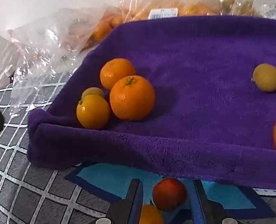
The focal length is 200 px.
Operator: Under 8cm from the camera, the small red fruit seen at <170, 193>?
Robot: No
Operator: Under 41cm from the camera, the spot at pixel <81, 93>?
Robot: Yes
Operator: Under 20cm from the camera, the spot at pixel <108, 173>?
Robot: Yes
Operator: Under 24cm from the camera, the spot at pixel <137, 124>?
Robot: Yes
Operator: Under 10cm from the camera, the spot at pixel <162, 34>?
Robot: No
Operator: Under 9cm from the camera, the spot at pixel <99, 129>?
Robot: No
